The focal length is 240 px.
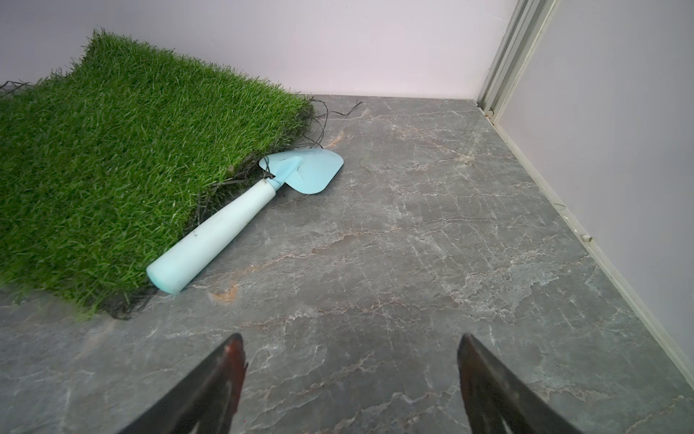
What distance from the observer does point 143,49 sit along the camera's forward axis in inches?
11.79

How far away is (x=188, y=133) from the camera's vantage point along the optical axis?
0.240 metres

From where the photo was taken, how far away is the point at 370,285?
18.6 cm

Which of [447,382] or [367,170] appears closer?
[447,382]

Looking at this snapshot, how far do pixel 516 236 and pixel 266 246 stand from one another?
0.730 feet

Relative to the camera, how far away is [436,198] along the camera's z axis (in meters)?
0.249

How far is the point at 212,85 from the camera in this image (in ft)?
0.930

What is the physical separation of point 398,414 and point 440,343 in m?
0.048

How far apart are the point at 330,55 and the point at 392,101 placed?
0.115 m

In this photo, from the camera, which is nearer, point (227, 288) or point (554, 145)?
point (227, 288)

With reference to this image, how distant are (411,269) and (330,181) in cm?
11.7

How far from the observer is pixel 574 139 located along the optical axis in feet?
0.975

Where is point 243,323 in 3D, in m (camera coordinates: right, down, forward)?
(-0.070, 0.070, 0.164)

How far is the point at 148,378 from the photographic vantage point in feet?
0.471

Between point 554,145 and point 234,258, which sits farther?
point 554,145

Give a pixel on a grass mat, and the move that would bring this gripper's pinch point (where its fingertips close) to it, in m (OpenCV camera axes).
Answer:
(112, 150), offset (-0.214, -0.103, 0.126)

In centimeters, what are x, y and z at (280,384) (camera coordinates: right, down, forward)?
(-4.0, 9.5, 14.4)

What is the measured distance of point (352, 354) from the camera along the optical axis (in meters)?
0.156

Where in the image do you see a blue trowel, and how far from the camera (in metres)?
(232,214), 0.192 metres
